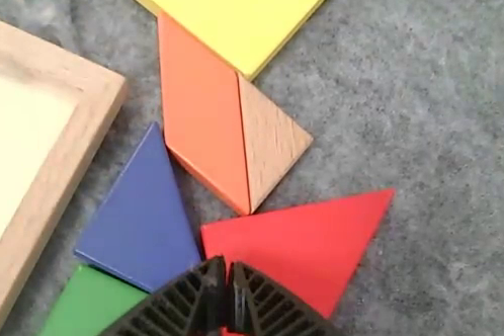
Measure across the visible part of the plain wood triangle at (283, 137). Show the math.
True span ≈ 2.3 cm
Edges: (245, 142), (310, 135)
Apparent span = sqrt((310 - 245)^2 + (142 - 135)^2) = 65 px
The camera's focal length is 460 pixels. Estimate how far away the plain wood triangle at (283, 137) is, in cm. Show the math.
Depth = focal length * true span / apparent span = 460 * 2.3 / 65 = 16.3 cm
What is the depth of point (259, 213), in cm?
15.4
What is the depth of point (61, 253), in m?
0.142
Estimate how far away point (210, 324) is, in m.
0.118
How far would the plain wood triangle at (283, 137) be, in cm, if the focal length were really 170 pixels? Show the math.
Depth = focal length * true span / apparent span = 170 * 2.3 / 65 = 6.0 cm
